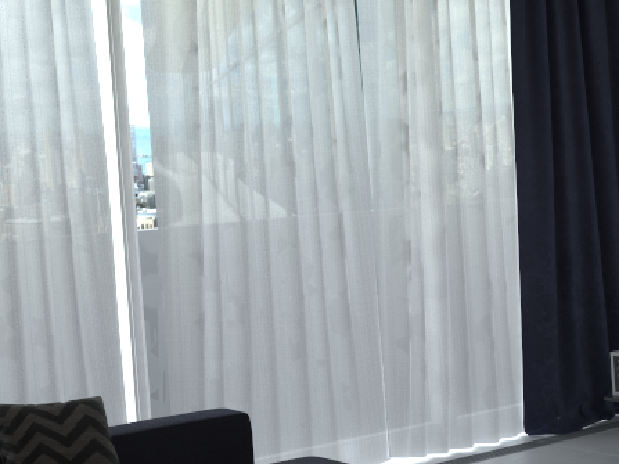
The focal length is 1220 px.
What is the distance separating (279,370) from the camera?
5308 mm

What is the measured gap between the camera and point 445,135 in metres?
5.89

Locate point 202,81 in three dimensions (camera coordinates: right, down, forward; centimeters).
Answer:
(-45, -63, 509)

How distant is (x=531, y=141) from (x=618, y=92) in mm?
708

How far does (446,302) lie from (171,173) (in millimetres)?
1554

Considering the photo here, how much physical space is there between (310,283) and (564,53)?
1950mm

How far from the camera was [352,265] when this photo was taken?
5.54 meters

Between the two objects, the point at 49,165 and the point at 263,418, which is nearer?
the point at 49,165

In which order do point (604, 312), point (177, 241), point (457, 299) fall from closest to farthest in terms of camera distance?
point (177, 241) < point (457, 299) < point (604, 312)

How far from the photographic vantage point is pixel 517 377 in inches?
243

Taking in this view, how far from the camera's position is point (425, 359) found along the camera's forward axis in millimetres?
5753

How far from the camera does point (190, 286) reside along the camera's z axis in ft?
16.5

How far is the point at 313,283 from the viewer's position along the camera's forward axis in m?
5.41

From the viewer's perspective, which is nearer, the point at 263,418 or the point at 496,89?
the point at 263,418

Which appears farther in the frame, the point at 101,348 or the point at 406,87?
the point at 406,87

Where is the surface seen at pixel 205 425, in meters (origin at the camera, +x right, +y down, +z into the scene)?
(-0.37, 0.70, 4.37)

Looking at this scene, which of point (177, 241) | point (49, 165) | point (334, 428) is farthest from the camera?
point (334, 428)

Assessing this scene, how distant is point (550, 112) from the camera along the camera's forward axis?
20.3 feet

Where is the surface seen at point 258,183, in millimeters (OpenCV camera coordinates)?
(-221, -207, 5233)

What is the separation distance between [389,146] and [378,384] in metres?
1.10

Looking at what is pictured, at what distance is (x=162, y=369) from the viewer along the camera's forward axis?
520 cm

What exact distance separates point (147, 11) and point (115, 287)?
1123mm

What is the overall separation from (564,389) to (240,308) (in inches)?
80.8
